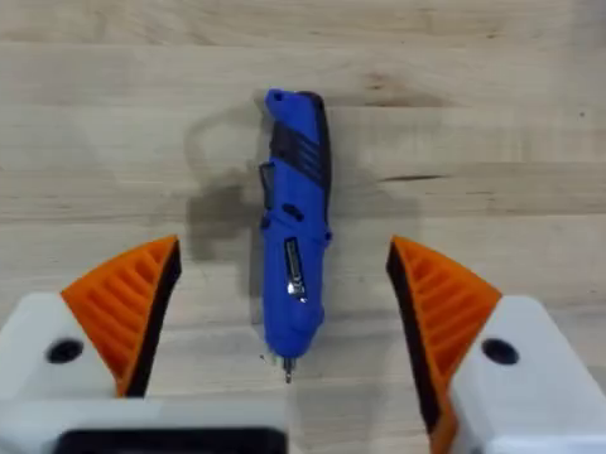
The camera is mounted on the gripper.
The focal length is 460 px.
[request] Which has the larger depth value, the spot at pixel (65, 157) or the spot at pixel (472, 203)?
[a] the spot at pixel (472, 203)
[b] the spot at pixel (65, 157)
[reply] [a]
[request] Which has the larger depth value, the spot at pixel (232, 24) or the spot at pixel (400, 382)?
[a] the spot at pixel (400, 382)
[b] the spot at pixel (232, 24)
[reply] [a]
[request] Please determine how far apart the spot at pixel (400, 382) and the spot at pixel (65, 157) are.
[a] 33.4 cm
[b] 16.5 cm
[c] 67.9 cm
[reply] [a]
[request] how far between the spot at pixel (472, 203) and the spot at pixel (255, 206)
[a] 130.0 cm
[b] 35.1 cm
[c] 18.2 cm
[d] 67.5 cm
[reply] [c]
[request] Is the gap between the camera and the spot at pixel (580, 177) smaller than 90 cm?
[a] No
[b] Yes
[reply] [b]
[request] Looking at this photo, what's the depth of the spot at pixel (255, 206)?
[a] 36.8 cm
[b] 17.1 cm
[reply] [a]
